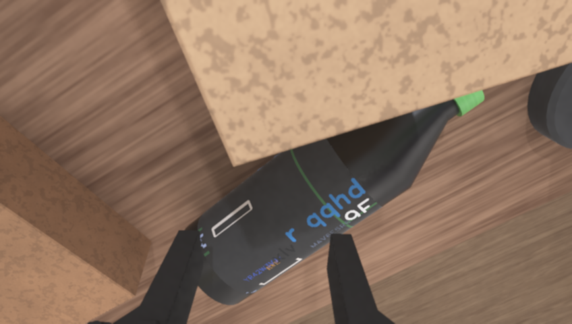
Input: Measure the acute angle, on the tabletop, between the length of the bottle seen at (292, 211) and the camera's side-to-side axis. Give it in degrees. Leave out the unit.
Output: 40
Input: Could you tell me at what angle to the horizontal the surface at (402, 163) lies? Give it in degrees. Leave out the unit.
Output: 26
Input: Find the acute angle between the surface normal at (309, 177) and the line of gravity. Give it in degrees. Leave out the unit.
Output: 48
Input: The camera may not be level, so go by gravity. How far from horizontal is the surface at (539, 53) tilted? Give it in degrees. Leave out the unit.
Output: 0
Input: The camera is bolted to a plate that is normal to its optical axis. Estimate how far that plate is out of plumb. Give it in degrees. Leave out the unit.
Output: 58
